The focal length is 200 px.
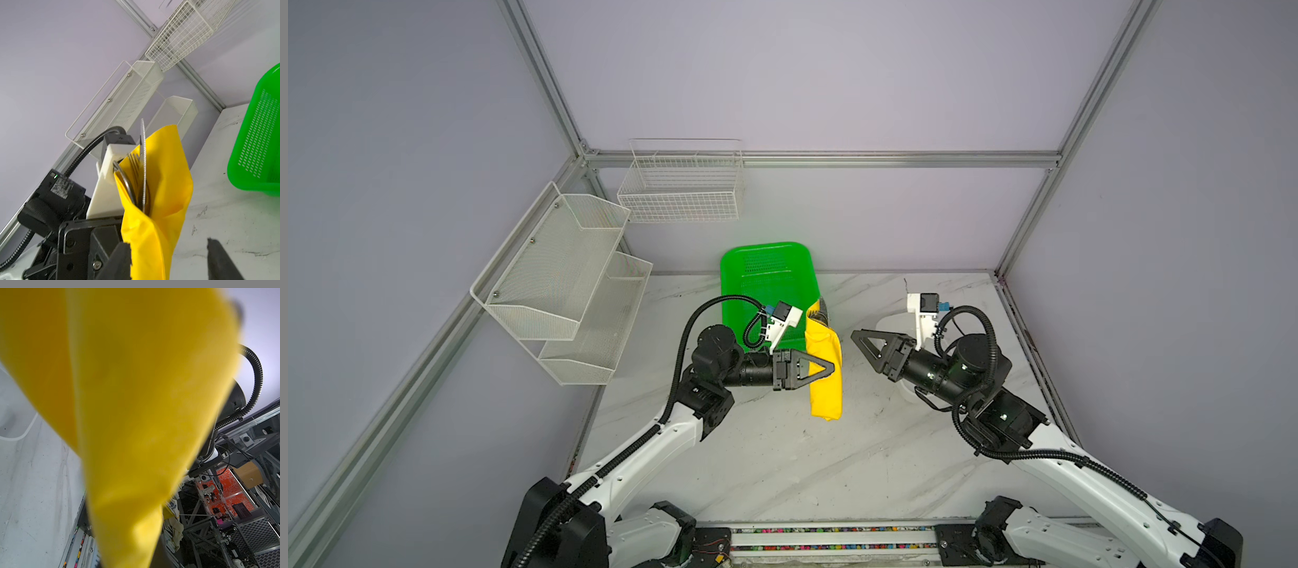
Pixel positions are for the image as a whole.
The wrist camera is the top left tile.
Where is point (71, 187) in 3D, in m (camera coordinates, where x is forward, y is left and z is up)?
(0.276, 0.086, -0.057)

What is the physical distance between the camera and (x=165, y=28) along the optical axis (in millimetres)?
622

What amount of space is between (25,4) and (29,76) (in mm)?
210

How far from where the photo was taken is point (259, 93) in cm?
53.4

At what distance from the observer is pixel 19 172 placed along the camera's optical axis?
0.644 meters

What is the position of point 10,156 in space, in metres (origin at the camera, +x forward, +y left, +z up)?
(0.638, 0.366, -0.043)

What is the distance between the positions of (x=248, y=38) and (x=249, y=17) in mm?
61

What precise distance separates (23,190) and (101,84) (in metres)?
0.384

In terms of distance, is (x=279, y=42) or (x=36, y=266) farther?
(x=279, y=42)

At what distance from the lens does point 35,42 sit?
66.5 cm

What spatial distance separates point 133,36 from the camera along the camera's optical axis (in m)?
0.754

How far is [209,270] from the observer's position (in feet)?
0.269

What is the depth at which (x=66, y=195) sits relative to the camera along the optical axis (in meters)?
0.268

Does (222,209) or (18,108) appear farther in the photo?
(18,108)

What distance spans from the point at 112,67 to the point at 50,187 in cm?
55.1

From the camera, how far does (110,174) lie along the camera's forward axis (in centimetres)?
19.1

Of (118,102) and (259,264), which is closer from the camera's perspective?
(259,264)
